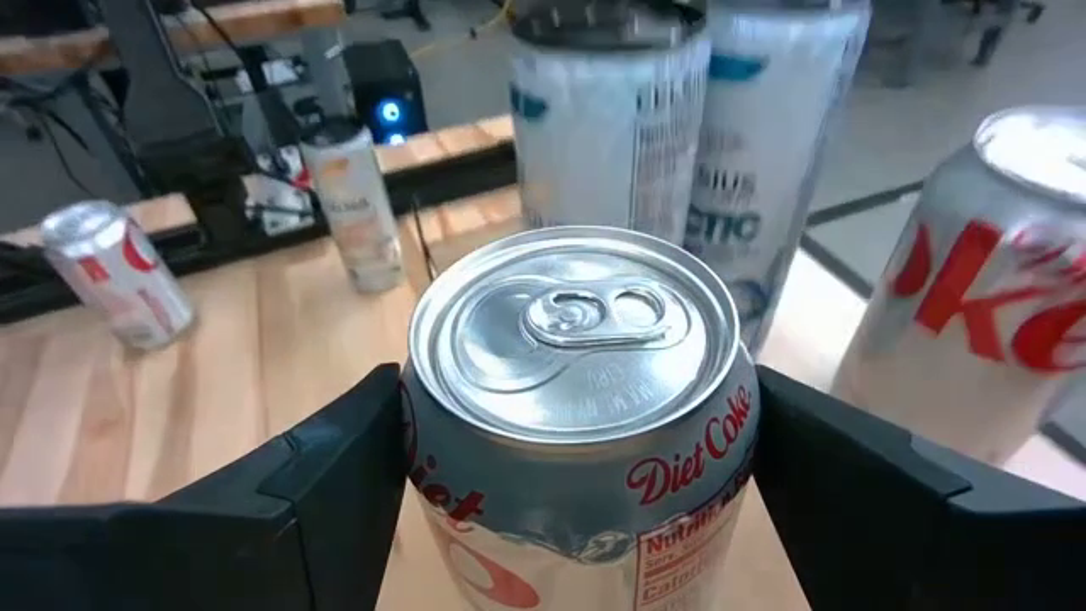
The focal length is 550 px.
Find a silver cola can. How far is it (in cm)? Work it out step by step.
Pixel: (582, 384)
Endpoints: (406, 419), (757, 419)
Size in the image = 757 − 406 = 351 px
Real size ≈ 5.5 cm
Distance = focal length × real size ÷ size in the image = 550 × 5.5 ÷ 351 = 8.6 cm
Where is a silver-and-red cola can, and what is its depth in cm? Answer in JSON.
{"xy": [99, 252], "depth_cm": 42.1}
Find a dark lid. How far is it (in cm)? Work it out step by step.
Pixel: (608, 31)
Endpoints: (513, 25), (703, 25)
Size in the image = 703 − 513 = 190 px
Real size ≈ 5.0 cm
Distance = focal length × real size ÷ size in the image = 550 × 5.0 ÷ 190 = 14.5 cm
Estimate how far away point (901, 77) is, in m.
2.733
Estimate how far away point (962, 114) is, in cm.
241.0
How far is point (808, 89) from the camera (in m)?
0.163
